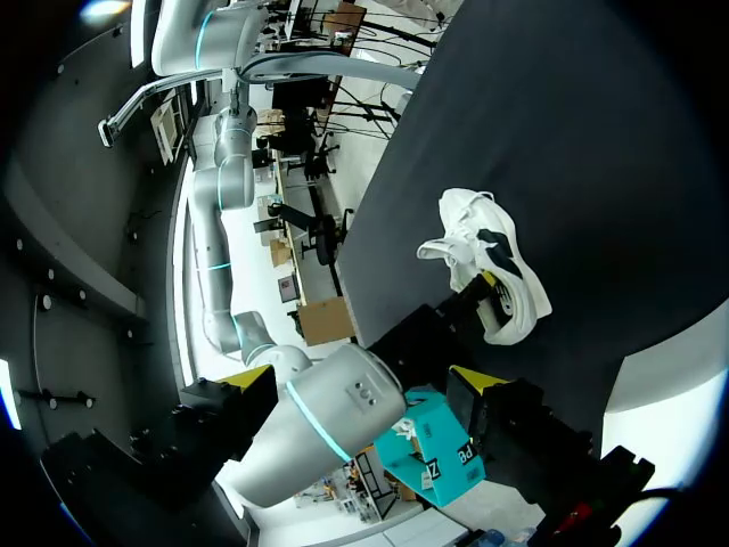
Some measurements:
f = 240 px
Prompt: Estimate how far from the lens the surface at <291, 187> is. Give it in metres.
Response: 4.20 metres

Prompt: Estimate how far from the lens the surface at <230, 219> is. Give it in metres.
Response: 3.59 metres

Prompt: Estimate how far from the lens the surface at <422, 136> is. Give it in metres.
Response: 0.48 metres

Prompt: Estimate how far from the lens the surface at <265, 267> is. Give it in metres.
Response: 3.48 metres

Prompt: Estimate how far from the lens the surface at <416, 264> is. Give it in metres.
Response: 0.62 metres

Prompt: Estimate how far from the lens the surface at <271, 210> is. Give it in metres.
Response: 2.55 metres

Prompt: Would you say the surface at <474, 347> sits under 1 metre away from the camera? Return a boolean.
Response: True

